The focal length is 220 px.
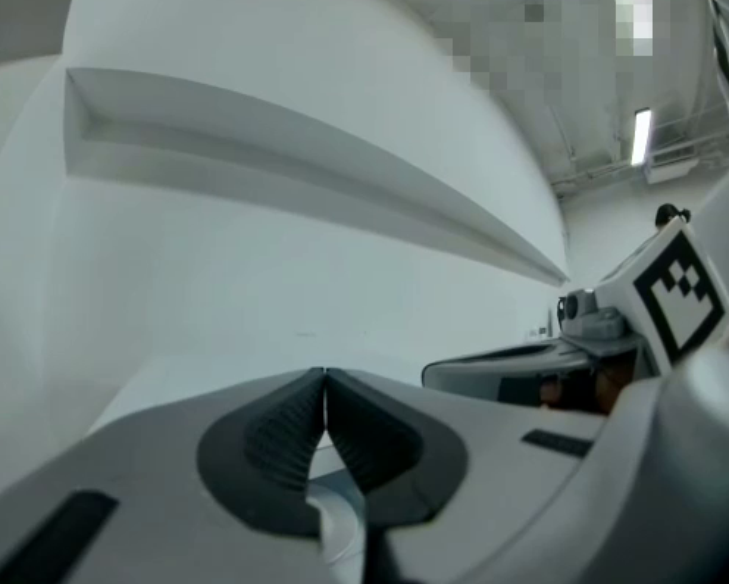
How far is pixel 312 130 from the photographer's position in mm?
380

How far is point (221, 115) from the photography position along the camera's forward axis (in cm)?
29.5

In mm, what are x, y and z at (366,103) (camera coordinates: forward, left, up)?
(427, -20, 453)

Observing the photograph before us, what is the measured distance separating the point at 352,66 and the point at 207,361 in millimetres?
777

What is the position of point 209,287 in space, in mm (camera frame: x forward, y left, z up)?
(369, 300, 1)

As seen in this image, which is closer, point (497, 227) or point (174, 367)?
point (174, 367)

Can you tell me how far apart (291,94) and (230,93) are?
0.120 m

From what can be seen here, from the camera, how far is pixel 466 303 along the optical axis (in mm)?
959

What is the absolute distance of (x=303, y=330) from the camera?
49.6 cm

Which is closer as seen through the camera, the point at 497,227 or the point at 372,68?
the point at 372,68

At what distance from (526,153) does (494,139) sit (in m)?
0.820

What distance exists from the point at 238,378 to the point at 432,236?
0.769 metres

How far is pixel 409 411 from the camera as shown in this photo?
0.241 ft

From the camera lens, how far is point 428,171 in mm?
564

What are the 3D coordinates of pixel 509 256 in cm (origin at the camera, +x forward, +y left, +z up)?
(135.8, -96.2, 20.7)

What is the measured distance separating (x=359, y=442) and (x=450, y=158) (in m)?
0.807

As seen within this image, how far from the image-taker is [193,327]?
349 millimetres

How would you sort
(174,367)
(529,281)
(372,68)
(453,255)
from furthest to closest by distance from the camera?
(529,281)
(453,255)
(372,68)
(174,367)

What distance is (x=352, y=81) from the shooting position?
0.401 meters

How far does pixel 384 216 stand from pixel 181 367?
65.0 centimetres

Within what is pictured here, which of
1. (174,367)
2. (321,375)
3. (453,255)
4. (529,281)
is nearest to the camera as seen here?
(321,375)

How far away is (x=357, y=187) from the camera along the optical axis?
0.601 m

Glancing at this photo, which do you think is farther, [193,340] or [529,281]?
[529,281]
